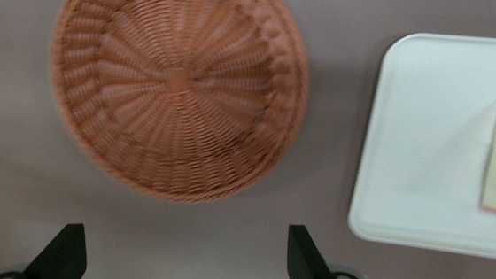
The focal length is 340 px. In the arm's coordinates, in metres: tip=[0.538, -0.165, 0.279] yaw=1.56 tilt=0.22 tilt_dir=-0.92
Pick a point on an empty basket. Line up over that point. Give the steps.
Empty basket: at (177, 73)
Spot straight below the gripper: (241, 97)
Error right in the image ≈ -0.077 m
Error up in the image ≈ 0.027 m
Image right, in the arm's axes = (cos(yaw), sin(yaw)) = (cos(1.56), sin(1.56)) = (0.011, 1.000)
Image up, in the arm's axes = (-sin(yaw), cos(yaw)) = (-1.000, 0.011)
Move = error right × image right + error up × image up = -0.077 × (0.011, 1.000) + 0.027 × (-1.000, 0.011) = (-0.028, -0.077) m
Goal = tip + move = (0.538, -0.165) + (-0.028, -0.077) = (0.510, -0.242) m
Distance to move = √((-0.028)² + (-0.077)²) = 0.082 m
Already lined up (within 0.02 m)? 0.082 ≥ 0.02, so no
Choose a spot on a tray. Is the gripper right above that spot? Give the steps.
Tray: at (434, 140)
Spot straight below the gripper: (241, 97)
Error right in the image ≈ 0.230 m
Error up in the image ≈ -0.049 m
Image right, in the arm's axes = (cos(yaw), sin(yaw)) = (cos(1.56), sin(1.56)) = (0.011, 1.000)
Image up, in the arm's axes = (-sin(yaw), cos(yaw)) = (-1.000, 0.011)
Move = error right × image right + error up × image up = 0.230 × (0.011, 1.000) + (-0.049) × (-1.000, 0.011) = (0.052, 0.229) m
Goal = tip + move = (0.538, -0.165) + (0.052, 0.229) = (0.590, 0.064) m
Distance to move = √(0.052² + 0.229²) = 0.235 m
Lined up (within 0.02 m)? 0.235 ≥ 0.02, so no
